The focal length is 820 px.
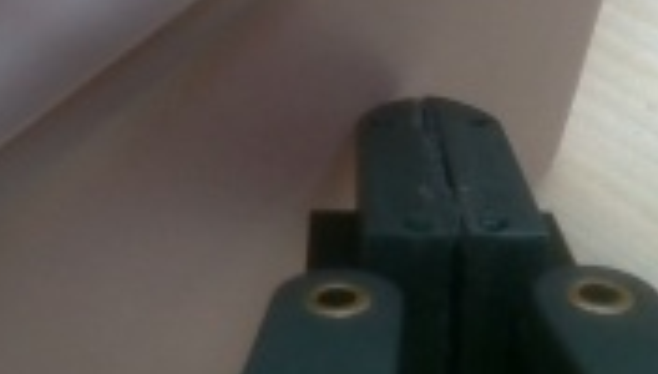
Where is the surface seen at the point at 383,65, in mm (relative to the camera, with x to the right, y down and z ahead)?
(7, -15, 100)

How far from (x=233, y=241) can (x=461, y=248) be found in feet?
0.098

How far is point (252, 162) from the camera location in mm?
92

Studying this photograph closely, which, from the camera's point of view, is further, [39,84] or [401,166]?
[401,166]

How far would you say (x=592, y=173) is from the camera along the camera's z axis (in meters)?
0.204

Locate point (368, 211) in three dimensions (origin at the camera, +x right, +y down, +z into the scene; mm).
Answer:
(4, 2, 83)

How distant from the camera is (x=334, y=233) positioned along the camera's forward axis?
90 millimetres

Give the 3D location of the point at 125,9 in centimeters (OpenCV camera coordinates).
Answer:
(-1.8, -1.5, 6.9)

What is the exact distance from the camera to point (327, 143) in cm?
10.2

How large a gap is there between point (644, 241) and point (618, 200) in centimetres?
1.2

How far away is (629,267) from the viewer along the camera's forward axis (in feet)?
0.618

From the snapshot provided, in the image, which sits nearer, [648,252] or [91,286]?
[91,286]

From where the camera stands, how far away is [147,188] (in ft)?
0.271

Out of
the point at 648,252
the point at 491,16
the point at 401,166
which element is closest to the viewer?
the point at 401,166

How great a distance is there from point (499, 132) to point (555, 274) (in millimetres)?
31

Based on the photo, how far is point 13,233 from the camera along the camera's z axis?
0.242 feet

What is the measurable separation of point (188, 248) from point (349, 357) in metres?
0.033

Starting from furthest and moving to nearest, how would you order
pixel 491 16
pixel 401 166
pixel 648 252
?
pixel 648 252 > pixel 491 16 > pixel 401 166

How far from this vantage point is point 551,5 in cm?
14.0

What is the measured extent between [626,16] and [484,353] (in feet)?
0.598

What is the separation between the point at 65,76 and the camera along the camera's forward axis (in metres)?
0.069
